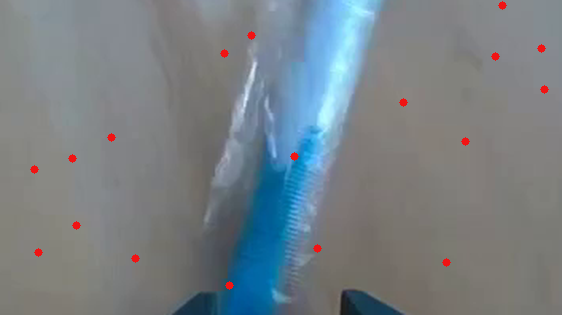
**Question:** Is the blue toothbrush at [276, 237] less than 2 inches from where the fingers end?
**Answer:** Yes

